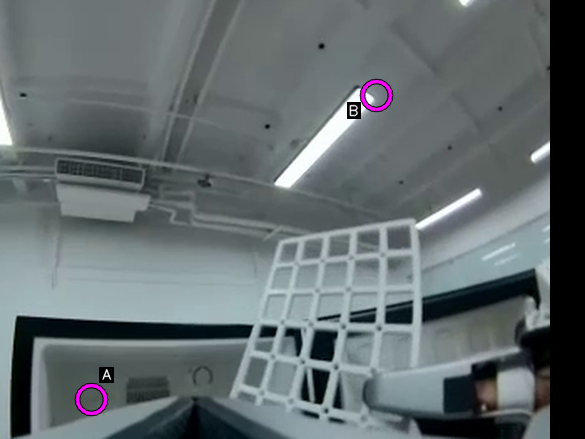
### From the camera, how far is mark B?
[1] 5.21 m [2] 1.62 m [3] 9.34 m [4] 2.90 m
4

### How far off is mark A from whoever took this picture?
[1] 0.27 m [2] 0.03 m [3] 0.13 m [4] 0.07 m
1

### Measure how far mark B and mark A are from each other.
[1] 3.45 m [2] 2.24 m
1

